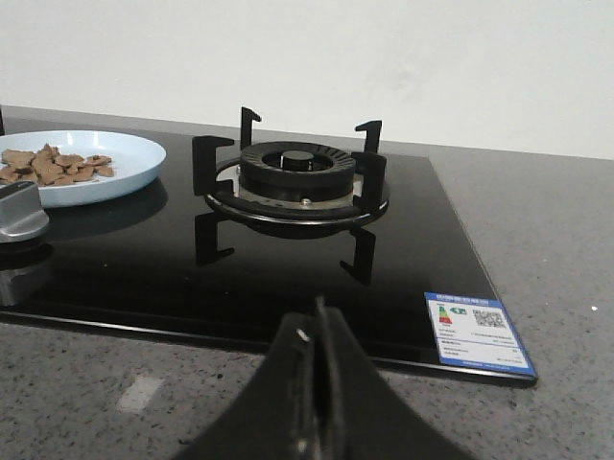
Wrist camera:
<question>How far is pixel x=315, y=34 from me, looking through this camera (m)?</question>
<answer>0.66 meters.</answer>
<question>how far pixel x=453, y=110 from pixel x=315, y=34
Use m.</question>
<answer>0.23 meters.</answer>
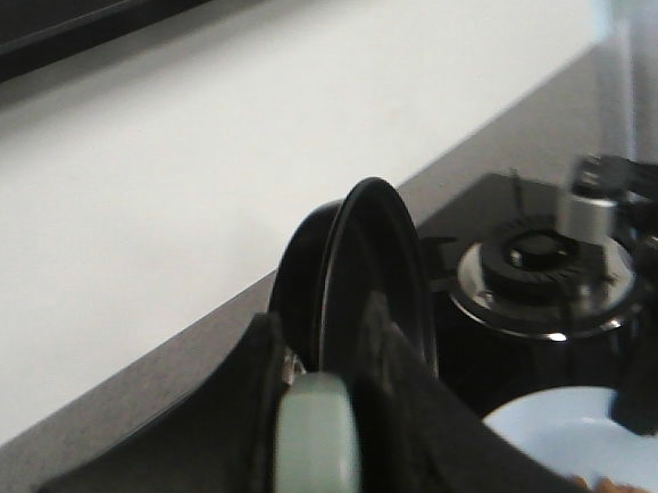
<question>How far is pixel x=391, y=74 from me, looking through this camera (m)?</question>
<answer>0.70 meters.</answer>
<question>how far pixel x=476, y=295 from pixel x=391, y=74
Use m.</question>
<answer>0.31 meters.</answer>
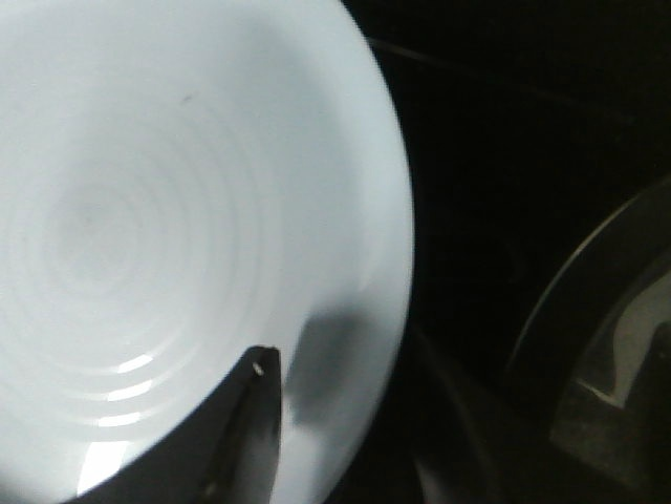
<question>How far is pixel x=213, y=111 from me, looking through this camera (m)?</question>
<answer>0.14 meters.</answer>
<question>how far pixel x=388, y=79 from pixel x=565, y=337
Use m.</question>
<answer>0.08 meters.</answer>
